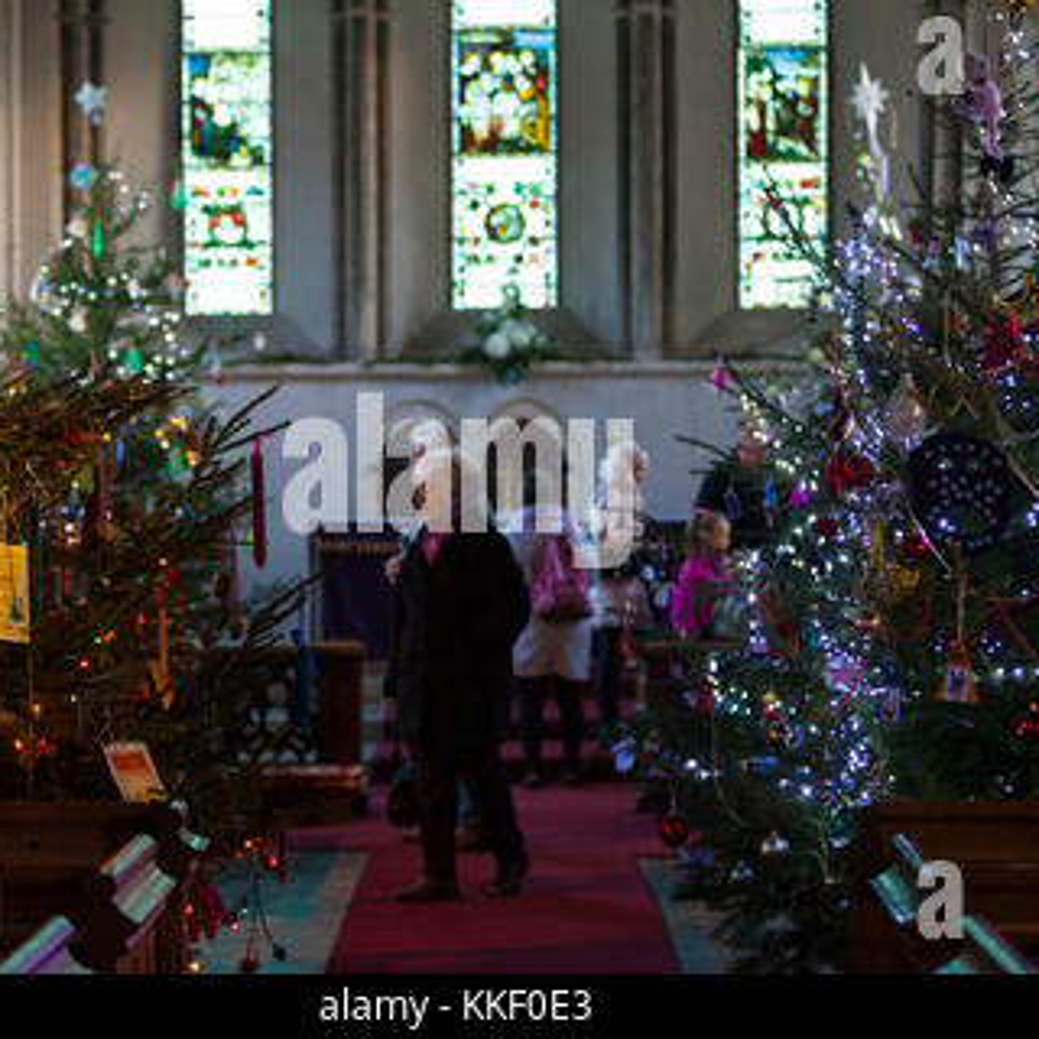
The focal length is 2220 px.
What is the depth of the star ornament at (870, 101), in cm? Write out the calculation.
Opposite edges: (864, 63), (879, 149)
Real size ≈ 29.0 cm
Apparent size = √((879 − 864)² + (149 − 63)²) = 87 px
Distance = focal length × real size ÷ apparent size = 2220 × 29.0 ÷ 87 = 740.0 cm
